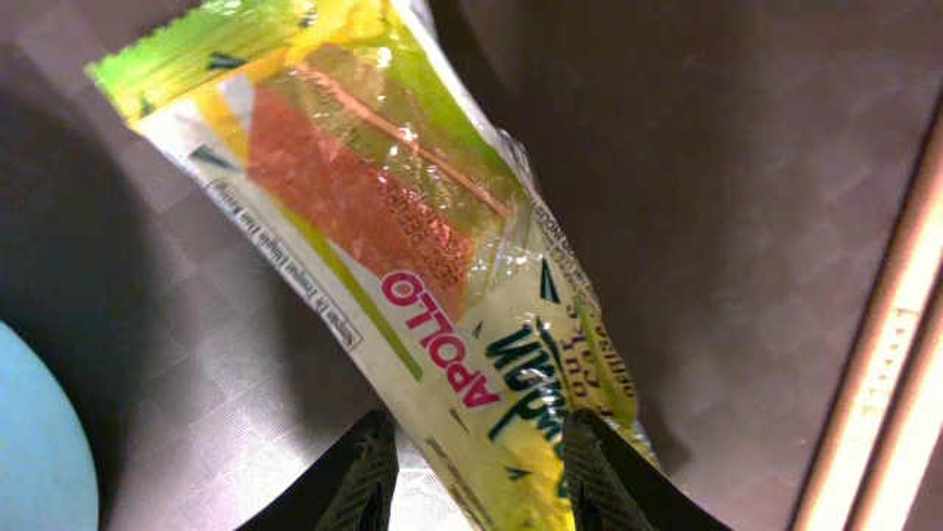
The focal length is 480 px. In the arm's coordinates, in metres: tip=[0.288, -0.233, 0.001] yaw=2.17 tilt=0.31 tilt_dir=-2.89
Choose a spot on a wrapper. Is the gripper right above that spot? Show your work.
Wrapper: at (299, 101)
Spot straight below the gripper: (470, 436)
Gap right in the picture: about -0.029 m
Gap up in the picture: about 0.062 m
Picture right, in the arm's axes = (cos(yaw), sin(yaw)) = (cos(2.17), sin(2.17)) = (-0.564, 0.826)
Picture up, in the arm's axes = (-sin(yaw), cos(yaw)) = (-0.826, -0.564)
Move = gap right * picture right + gap up * picture up = -0.029 * (-0.564, 0.826) + 0.062 * (-0.826, -0.564) = (-0.035, -0.059) m
Goal = tip + move = (0.288, -0.233) + (-0.035, -0.059) = (0.253, -0.292) m
Distance to move = sqrt((-0.035)^2 + (-0.059)^2) = 0.069 m
Lined up (within 0.02 m)? 0.069 >= 0.02, so no
